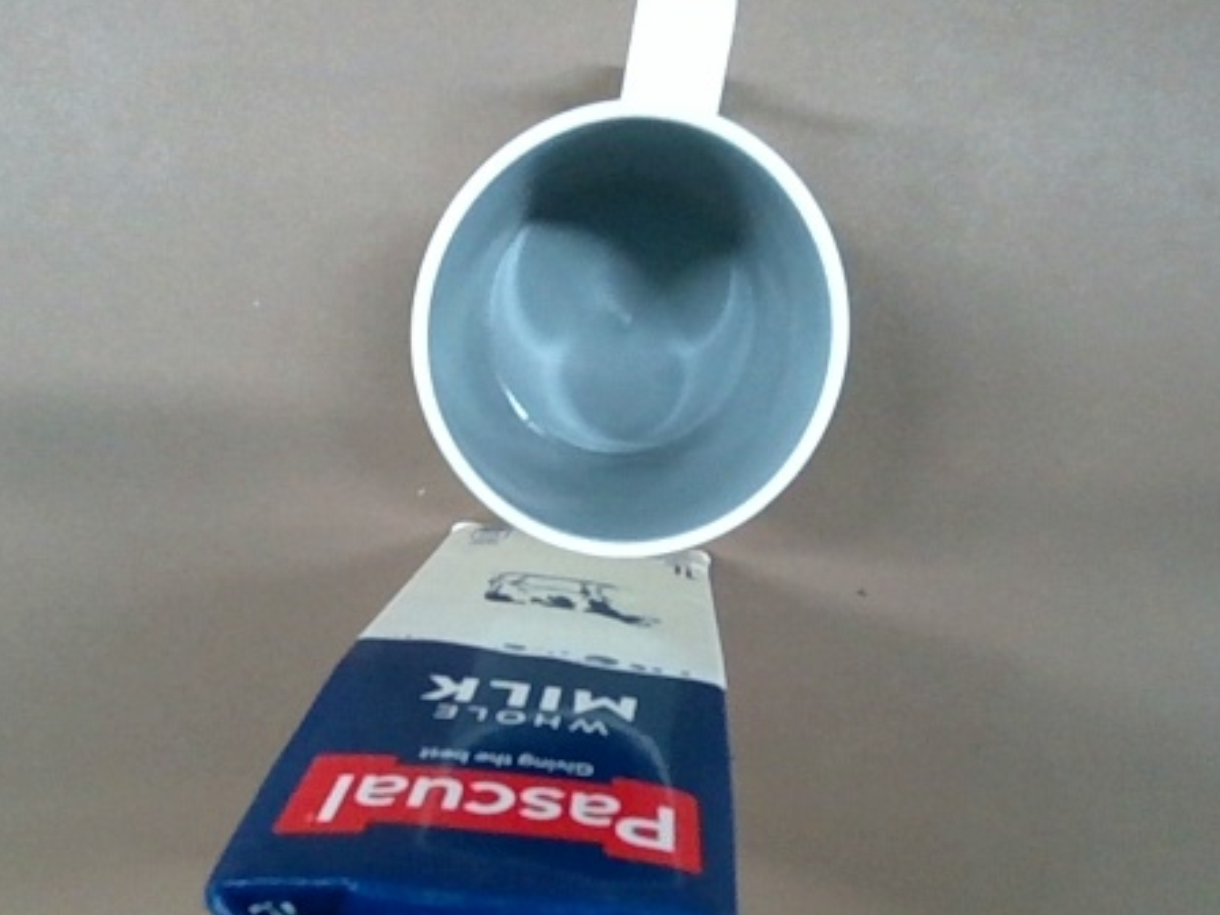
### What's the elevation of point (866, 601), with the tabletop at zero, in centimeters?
0.0

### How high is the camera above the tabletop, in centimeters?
29.5

